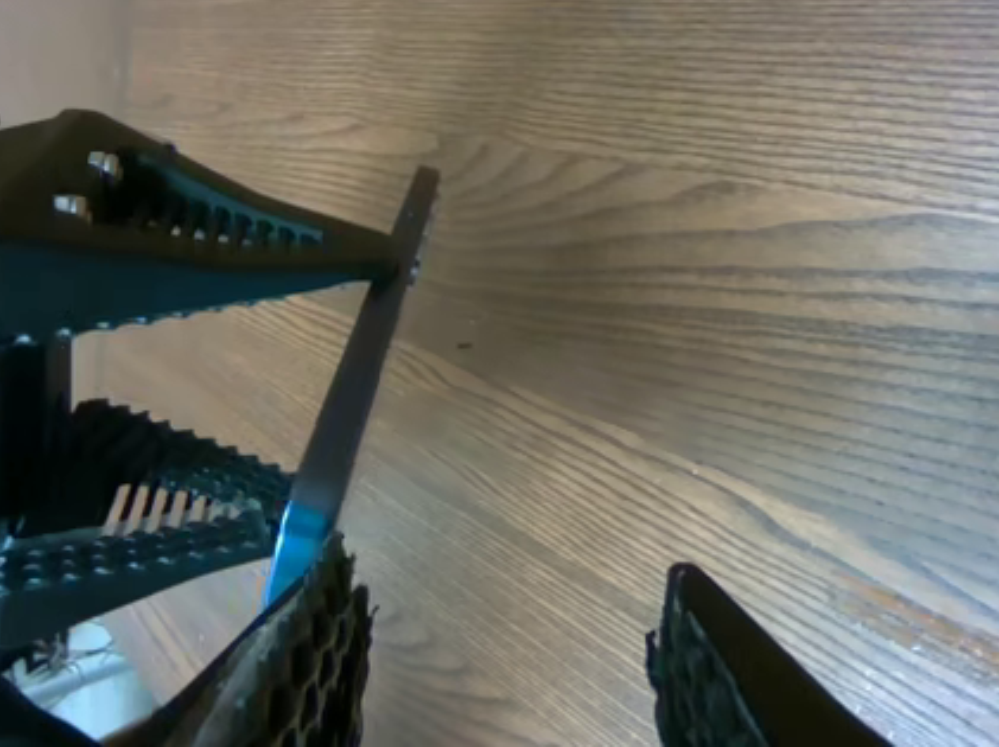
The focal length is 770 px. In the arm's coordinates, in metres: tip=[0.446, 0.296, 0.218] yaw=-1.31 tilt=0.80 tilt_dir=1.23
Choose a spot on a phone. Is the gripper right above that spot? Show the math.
Phone: pixel (342, 428)
Where the gripper would land: (948, 415)
Error right in the image ≈ -0.046 m
Error up in the image ≈ 0.015 m
Image right, in the arm's axes = (cos(yaw), sin(yaw)) = (cos(-1.31), sin(-1.31)) = (0.258, -0.966)
Image up, in the arm's axes = (-sin(yaw), cos(yaw)) = (0.966, 0.258)
Move = error right × image right + error up × image up = -0.046 × (0.258, -0.966) + 0.015 × (0.966, 0.258) = (0.003, 0.048) m
Target = tip + move = (0.446, 0.296) + (0.003, 0.048) = (0.449, 0.344) m
Length of the move = √(0.003² + 0.048²) = 0.048 m
Lined up (within 0.02 m)? 0.048 ≥ 0.02, so no
